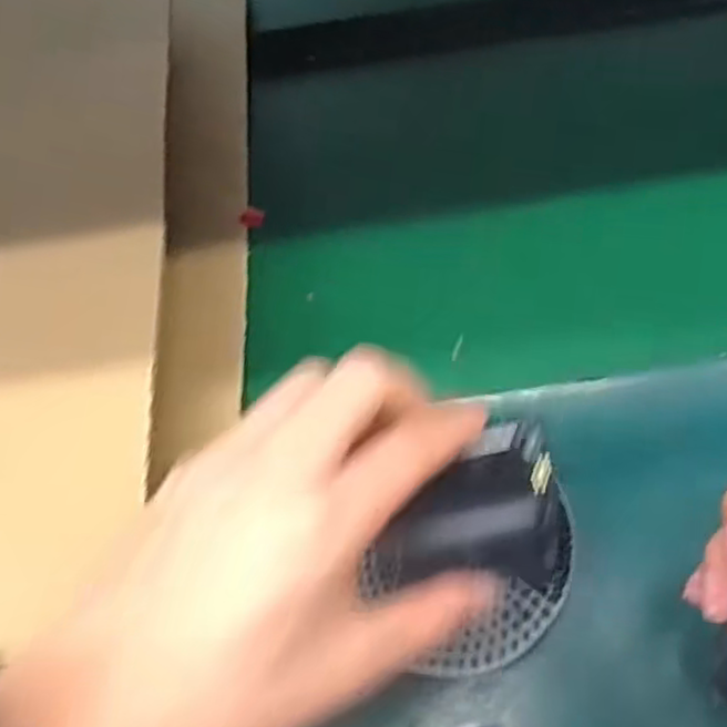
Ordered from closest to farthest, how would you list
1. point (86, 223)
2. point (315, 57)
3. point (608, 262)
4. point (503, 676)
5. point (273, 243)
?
point (503, 676)
point (608, 262)
point (273, 243)
point (315, 57)
point (86, 223)

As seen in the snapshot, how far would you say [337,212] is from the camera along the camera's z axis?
54.7 cm

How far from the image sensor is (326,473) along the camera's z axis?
0.245 m

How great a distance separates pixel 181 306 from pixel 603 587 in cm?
30.0

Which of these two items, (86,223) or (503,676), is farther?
(86,223)

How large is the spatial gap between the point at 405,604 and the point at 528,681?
0.137 metres

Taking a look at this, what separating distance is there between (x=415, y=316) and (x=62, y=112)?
0.364m

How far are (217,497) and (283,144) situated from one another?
0.374 metres

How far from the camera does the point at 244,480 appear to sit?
0.249 meters

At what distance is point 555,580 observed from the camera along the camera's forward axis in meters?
0.366

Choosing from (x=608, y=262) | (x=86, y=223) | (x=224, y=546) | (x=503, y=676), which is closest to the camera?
(x=224, y=546)

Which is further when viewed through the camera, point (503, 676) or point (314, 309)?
point (314, 309)

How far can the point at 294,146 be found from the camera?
22.17 inches

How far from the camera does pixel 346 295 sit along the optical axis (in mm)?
483

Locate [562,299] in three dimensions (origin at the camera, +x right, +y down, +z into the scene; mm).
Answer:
(127, -41, 466)

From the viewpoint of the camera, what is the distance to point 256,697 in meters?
0.240

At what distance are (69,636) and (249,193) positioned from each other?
35.2 centimetres

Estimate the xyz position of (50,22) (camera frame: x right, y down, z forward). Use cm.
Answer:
(-24.2, -27.4, 63.7)

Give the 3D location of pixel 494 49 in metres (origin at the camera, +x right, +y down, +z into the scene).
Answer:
(0.104, -0.250, 0.571)

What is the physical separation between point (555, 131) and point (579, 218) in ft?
0.442

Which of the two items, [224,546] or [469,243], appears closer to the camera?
[224,546]

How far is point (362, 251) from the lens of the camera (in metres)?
0.492

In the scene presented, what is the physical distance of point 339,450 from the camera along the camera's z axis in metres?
0.251
